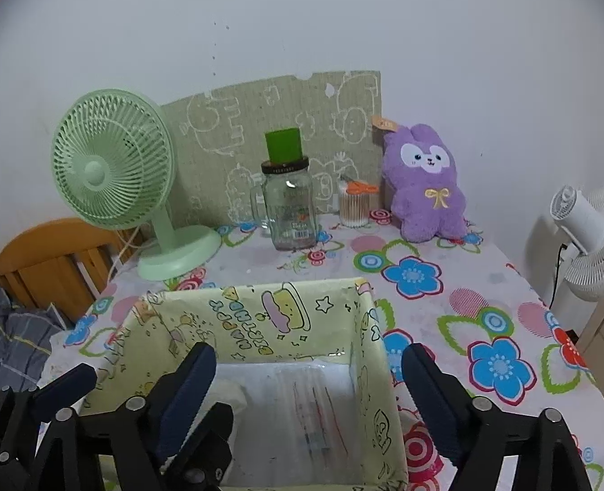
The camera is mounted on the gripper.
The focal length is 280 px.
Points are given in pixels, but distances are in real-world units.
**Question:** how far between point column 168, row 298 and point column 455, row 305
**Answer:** about 12.1 in

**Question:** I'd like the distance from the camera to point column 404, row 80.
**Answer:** about 17.0 in

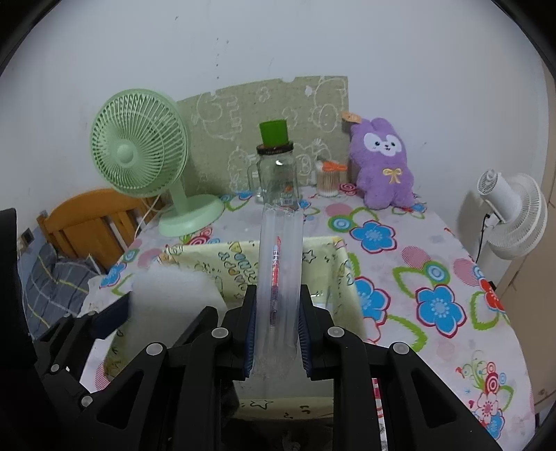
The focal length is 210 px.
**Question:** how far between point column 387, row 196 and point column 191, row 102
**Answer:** about 20.1 in

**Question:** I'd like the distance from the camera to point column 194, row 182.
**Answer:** about 22.1 in

